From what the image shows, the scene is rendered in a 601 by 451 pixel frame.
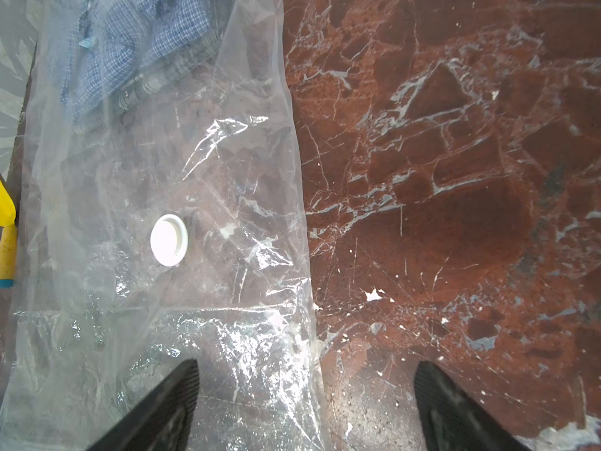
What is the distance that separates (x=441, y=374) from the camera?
0.268 ft

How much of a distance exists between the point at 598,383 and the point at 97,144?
1.919 feet

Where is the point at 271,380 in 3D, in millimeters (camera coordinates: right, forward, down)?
(-27, 233, 132)

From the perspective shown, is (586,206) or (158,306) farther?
(158,306)

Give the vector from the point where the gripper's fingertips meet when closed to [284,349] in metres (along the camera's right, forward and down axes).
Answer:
(-0.017, 0.136, 0.054)

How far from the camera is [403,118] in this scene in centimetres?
20.9

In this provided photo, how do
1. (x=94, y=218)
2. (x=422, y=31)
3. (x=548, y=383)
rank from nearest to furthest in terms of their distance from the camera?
(x=548, y=383) → (x=422, y=31) → (x=94, y=218)

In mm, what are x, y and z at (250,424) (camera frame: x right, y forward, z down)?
(-46, 237, 173)

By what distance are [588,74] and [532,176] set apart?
2.73 inches

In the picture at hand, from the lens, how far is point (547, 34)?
0.174 m

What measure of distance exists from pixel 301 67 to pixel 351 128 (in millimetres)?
85

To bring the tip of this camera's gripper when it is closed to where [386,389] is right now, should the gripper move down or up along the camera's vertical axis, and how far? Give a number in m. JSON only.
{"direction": "down", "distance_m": 0.067}

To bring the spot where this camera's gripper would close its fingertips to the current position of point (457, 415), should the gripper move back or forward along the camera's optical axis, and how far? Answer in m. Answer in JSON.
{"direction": "back", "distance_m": 0.027}

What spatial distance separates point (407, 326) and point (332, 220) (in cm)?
9.9

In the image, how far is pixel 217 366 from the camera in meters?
0.259

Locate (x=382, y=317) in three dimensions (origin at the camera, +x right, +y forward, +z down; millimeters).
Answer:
(66, 200, 68)

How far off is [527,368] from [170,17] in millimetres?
477

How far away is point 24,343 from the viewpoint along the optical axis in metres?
0.415

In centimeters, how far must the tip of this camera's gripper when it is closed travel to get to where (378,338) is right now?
12.5

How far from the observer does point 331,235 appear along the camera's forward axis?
0.735 feet

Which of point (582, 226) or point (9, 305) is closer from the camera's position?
point (582, 226)

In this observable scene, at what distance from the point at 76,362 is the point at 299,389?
0.336m

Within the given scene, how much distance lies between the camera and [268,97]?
0.268m

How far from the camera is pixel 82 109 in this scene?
42.5cm

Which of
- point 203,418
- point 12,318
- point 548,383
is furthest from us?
point 12,318

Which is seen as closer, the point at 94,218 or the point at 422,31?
the point at 422,31

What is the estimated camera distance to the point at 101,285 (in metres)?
0.349
